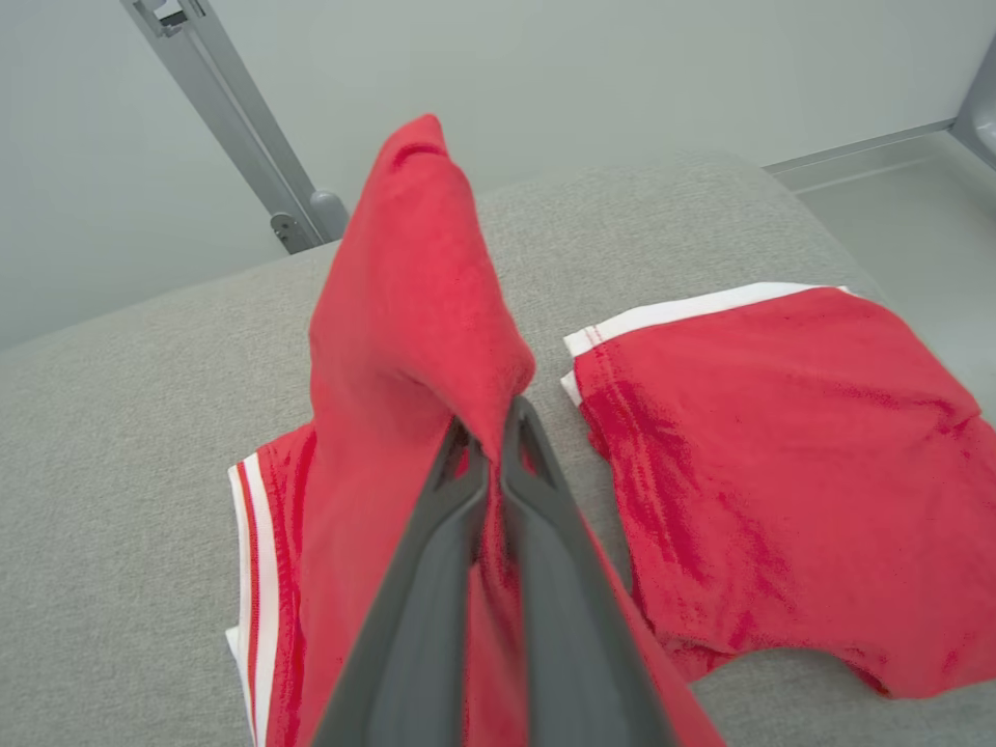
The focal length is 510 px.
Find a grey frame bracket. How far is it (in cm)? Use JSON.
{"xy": [188, 39], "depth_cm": 53.1}
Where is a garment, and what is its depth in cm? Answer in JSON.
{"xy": [829, 525], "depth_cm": 18.9}
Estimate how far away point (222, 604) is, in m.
0.253
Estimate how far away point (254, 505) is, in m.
0.269
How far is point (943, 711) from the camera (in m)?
0.180
